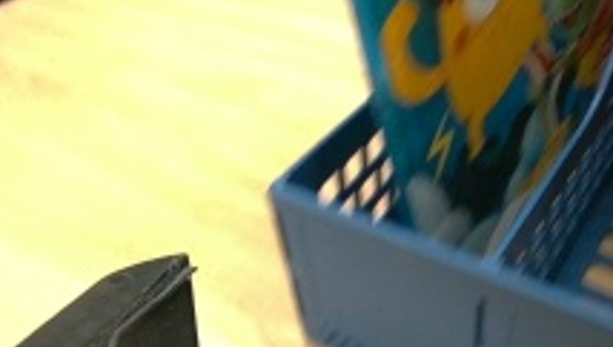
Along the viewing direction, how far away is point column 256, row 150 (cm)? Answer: 39.9 centimetres.
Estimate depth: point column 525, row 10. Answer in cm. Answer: 26.4 centimetres.
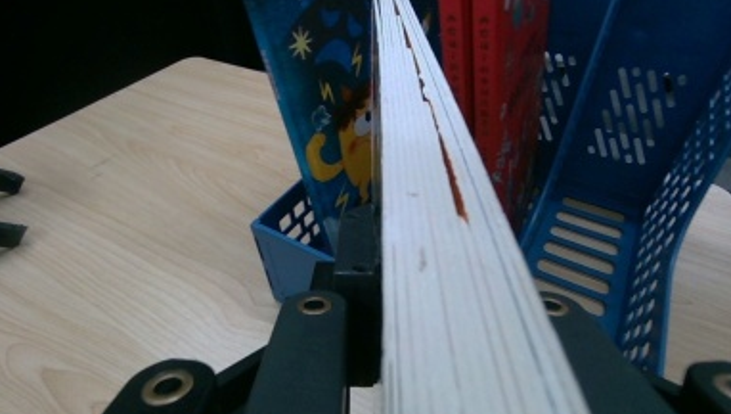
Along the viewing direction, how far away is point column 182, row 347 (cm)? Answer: 31.7 centimetres.
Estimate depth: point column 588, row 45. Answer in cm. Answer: 33.7 centimetres.
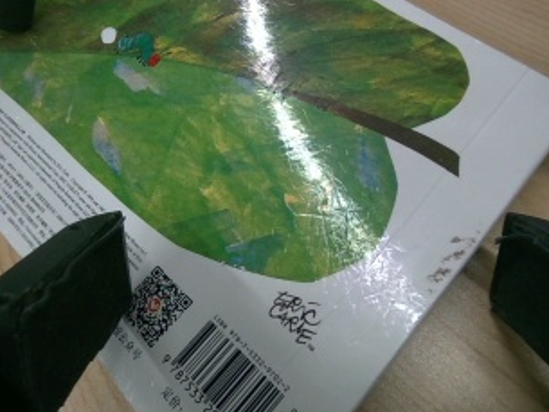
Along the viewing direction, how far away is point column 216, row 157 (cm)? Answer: 9.4 centimetres.
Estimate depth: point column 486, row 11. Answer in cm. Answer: 13.9 centimetres.
